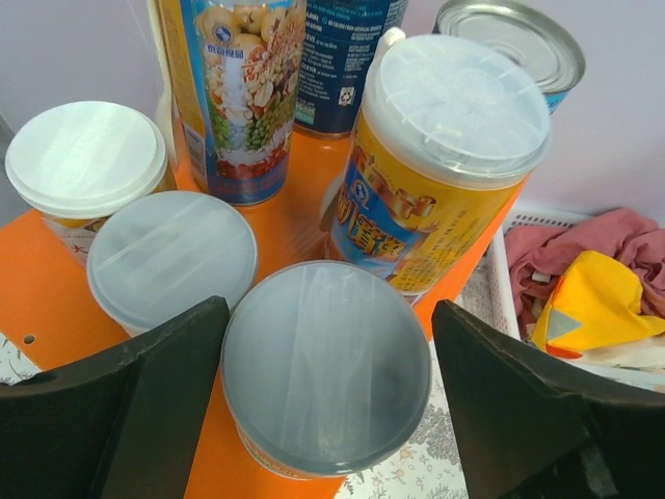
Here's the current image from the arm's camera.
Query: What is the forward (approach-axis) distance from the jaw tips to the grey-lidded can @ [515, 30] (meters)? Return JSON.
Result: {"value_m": 0.160}
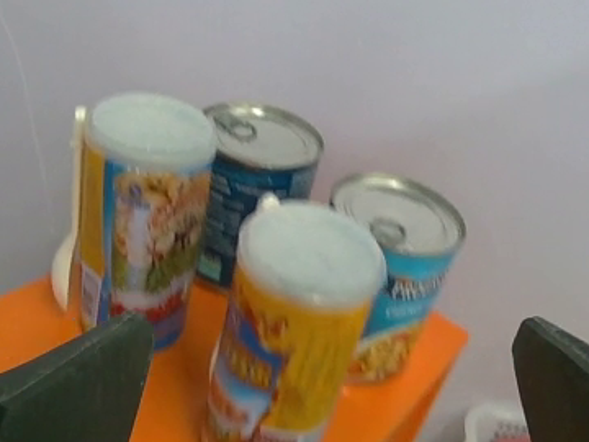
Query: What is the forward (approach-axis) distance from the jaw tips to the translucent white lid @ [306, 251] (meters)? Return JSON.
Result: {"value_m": 0.094}
